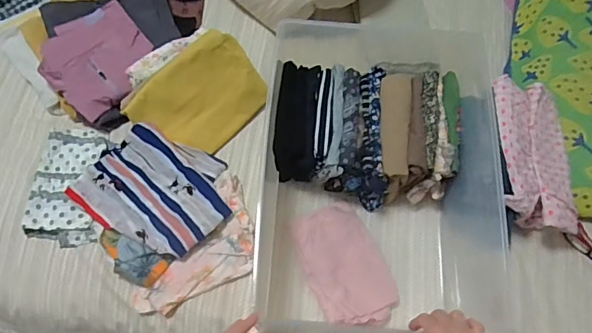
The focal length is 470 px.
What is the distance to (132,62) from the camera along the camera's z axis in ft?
3.08

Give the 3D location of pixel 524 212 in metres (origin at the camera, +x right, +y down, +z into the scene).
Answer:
(0.391, 0.078, 0.811)

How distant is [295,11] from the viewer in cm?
97.9

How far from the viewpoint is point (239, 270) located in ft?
2.85

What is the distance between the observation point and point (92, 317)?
2.854 ft

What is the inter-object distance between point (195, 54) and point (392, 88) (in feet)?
1.25

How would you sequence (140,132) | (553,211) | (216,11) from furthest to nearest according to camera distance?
(216,11), (140,132), (553,211)

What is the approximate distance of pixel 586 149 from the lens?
0.88 m

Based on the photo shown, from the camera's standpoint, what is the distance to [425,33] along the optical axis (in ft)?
3.44

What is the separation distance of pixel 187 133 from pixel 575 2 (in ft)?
2.72

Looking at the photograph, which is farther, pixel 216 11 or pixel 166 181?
pixel 216 11

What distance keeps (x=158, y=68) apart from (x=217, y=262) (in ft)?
1.27

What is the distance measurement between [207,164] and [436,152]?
1.402 feet

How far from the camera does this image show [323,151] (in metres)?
0.84

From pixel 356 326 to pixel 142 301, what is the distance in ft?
1.27

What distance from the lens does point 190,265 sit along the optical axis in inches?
33.71

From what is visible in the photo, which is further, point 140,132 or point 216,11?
point 216,11

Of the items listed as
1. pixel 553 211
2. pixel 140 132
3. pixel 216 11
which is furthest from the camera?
pixel 216 11

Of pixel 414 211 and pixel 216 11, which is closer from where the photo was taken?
pixel 414 211

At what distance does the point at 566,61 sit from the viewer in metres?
0.93

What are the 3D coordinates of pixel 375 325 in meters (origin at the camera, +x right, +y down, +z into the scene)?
(0.141, 0.283, 0.842)

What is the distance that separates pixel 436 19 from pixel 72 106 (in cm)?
79.0

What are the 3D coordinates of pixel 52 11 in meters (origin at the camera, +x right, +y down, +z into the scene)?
(-0.482, -0.308, 0.934)
